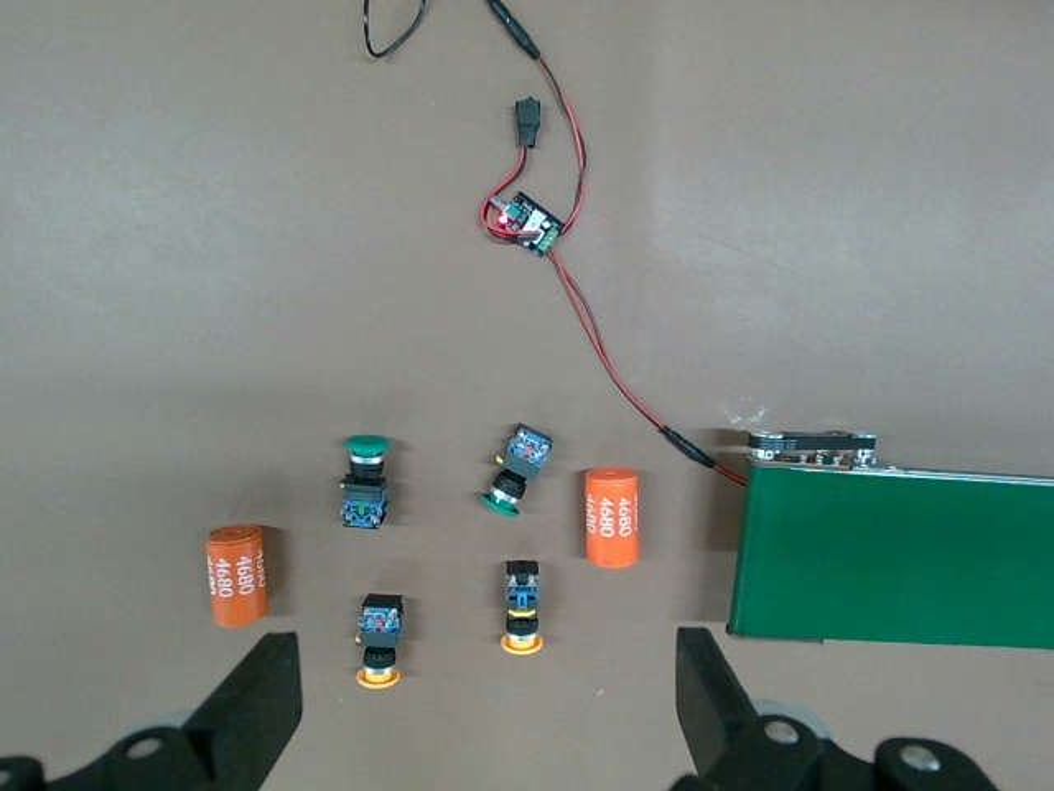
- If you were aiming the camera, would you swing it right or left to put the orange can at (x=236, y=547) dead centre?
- Left
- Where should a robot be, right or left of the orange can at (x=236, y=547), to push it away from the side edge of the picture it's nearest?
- Left
